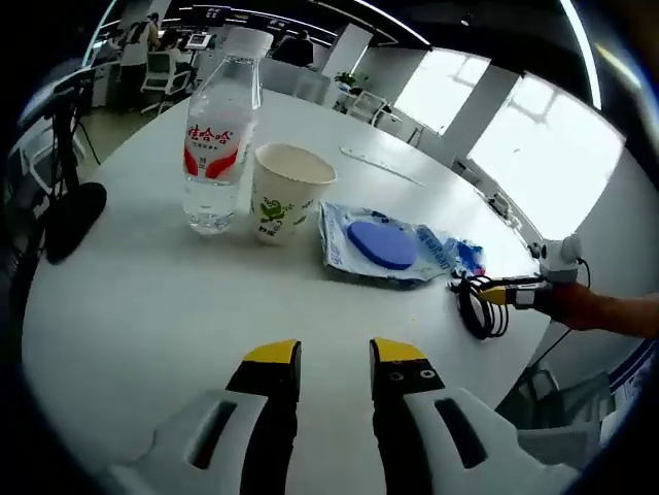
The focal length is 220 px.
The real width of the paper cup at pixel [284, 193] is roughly 6 centimetres.
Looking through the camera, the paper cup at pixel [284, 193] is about 16 centimetres away.
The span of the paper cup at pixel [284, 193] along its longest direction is 10 centimetres.
